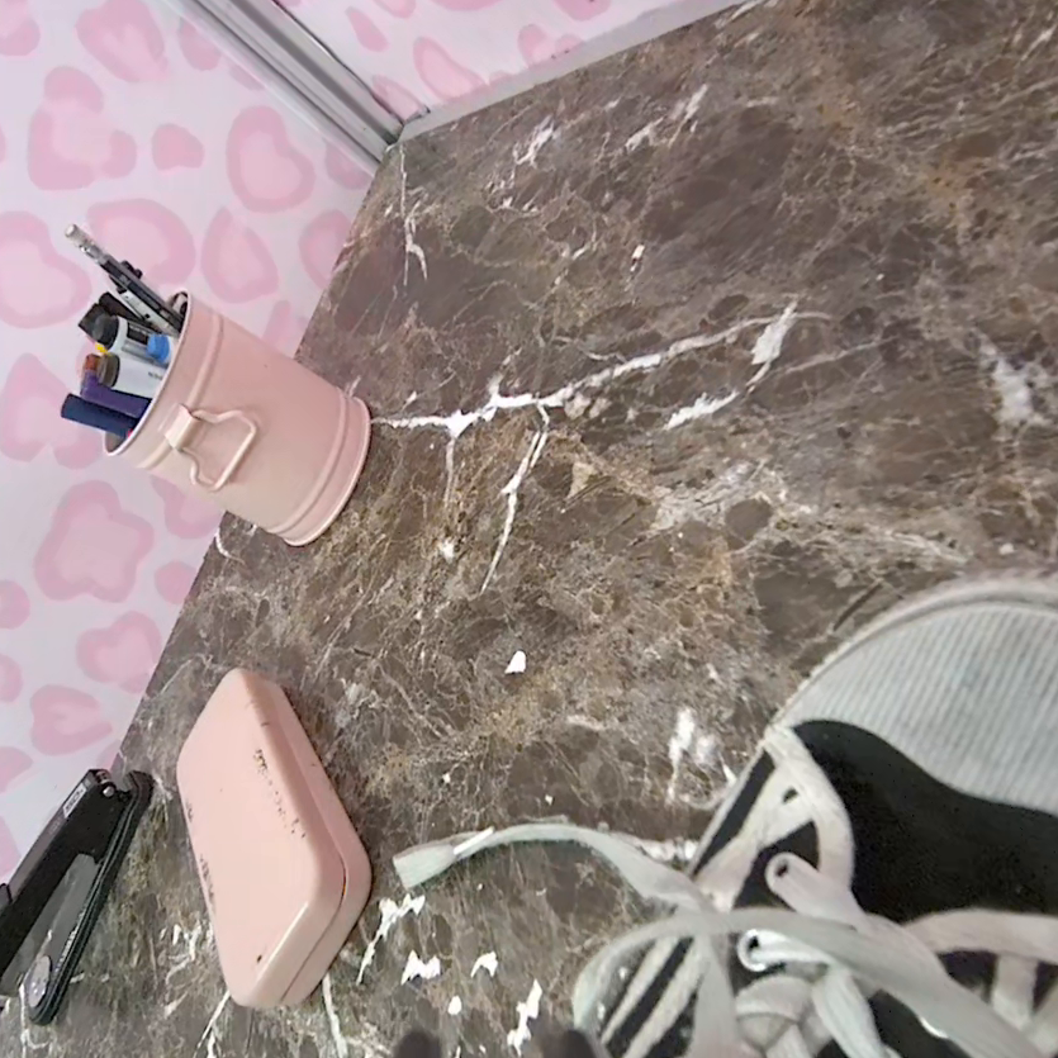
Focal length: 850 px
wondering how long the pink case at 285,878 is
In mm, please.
158 mm
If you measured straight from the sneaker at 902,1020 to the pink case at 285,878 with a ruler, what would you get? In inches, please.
9.8 in
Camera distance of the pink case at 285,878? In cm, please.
34.2 cm
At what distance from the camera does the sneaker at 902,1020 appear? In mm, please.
151 mm
